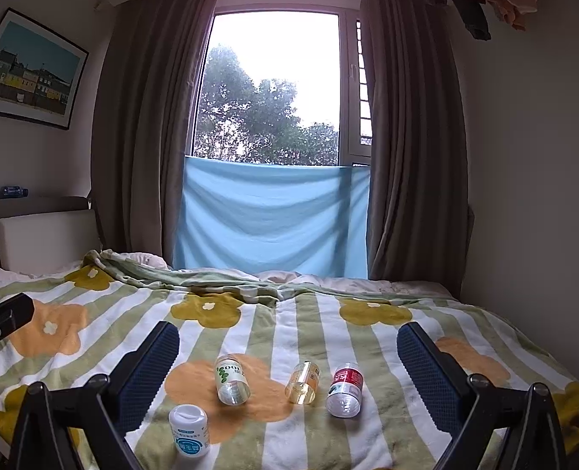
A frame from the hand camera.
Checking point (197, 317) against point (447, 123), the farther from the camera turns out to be point (447, 123).
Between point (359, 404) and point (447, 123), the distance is one hundred forty-one centimetres.
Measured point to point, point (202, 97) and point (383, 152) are one hundred eight centimetres apart.
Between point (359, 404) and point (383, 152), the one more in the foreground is point (359, 404).
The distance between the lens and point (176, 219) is one hundred thirty-two centimetres.
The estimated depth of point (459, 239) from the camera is one hundred twenty centimetres.
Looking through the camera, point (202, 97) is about one hundred thirty-four centimetres away.
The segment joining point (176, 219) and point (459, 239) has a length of one hundred fifty-four centimetres.
